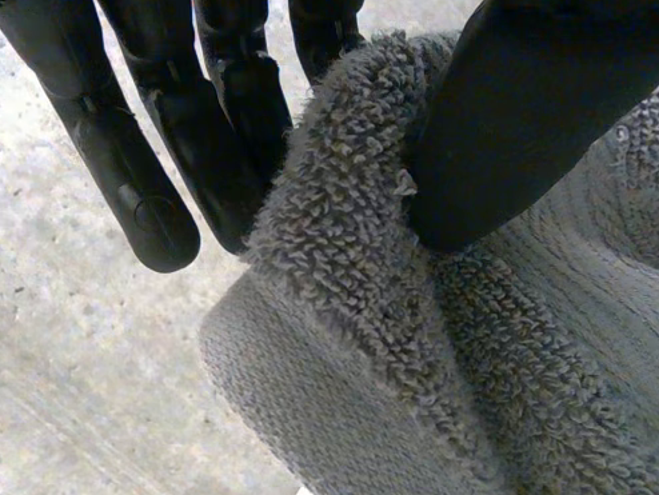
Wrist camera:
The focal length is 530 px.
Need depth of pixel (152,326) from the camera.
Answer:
about 65.2 centimeters
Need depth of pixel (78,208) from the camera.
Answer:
about 65.5 centimeters
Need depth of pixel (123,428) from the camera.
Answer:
about 59.5 centimeters
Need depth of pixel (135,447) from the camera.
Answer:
about 59.5 centimeters
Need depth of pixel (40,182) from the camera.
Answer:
about 64.3 centimeters
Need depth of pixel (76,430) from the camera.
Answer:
about 57.1 centimeters
